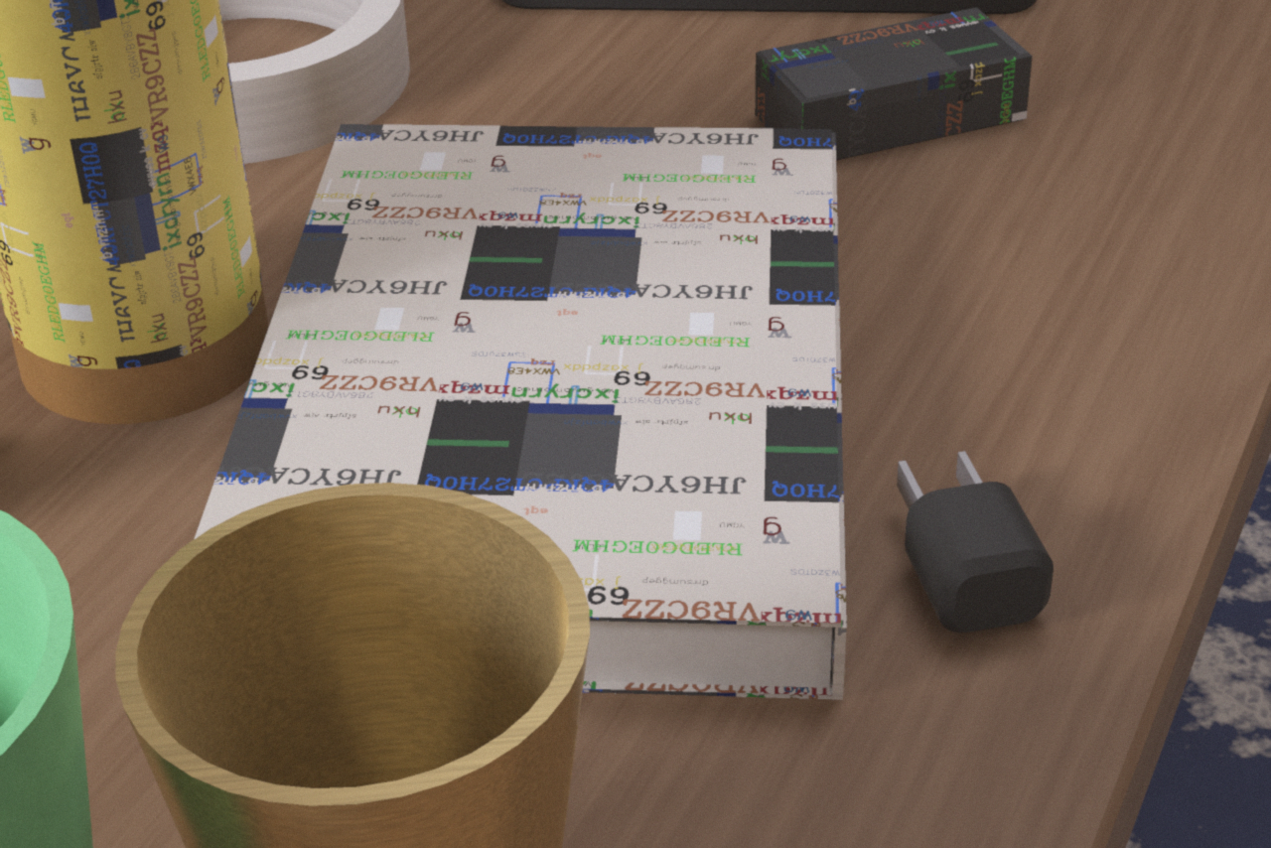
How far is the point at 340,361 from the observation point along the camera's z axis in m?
0.454

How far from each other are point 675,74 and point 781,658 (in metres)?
0.245

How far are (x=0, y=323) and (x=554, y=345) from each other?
140 millimetres

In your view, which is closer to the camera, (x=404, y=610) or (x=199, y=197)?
(x=404, y=610)

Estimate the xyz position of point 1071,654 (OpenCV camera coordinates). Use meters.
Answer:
(0.083, 0.044, 0.405)

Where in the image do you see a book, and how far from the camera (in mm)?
[586,375], 448 mm

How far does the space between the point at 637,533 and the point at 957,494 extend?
63mm

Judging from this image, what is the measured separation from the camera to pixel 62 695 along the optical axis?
0.272 meters

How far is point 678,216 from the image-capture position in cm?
49.8

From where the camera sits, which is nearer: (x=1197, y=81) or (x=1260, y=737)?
(x=1197, y=81)

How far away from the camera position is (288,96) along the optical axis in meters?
0.554

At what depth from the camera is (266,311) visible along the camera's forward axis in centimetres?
50.5

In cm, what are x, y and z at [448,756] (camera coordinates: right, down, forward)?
(-3.1, 5.4, 35.0)

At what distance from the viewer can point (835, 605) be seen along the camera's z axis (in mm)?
389

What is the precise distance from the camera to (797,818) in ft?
1.225

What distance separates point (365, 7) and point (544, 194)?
10.5 centimetres

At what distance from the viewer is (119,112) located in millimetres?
426

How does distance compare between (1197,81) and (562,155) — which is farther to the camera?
(1197,81)

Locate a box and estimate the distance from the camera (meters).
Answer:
[897,82], 0.547 meters
